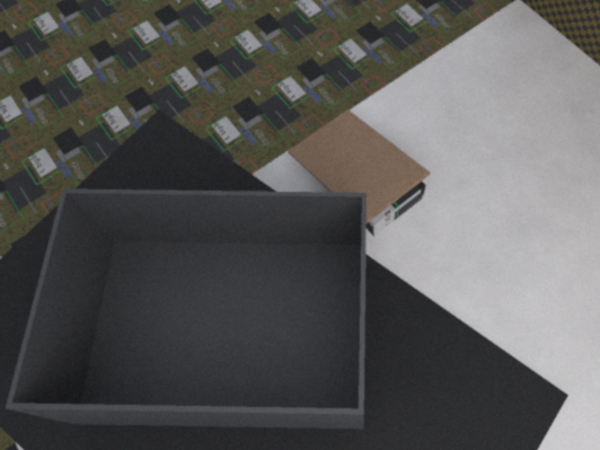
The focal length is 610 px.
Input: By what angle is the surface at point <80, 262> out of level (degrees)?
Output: approx. 90 degrees
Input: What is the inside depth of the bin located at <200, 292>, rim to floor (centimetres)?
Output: approx. 13.5 centimetres
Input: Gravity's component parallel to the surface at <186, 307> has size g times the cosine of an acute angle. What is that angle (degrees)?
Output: approx. 90 degrees
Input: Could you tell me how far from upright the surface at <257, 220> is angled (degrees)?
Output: approx. 0 degrees
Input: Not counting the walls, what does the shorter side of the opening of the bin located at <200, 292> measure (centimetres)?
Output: approx. 20.3 centimetres
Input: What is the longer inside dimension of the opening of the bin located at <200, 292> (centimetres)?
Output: approx. 30.1 centimetres
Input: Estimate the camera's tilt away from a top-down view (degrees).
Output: approx. 24 degrees
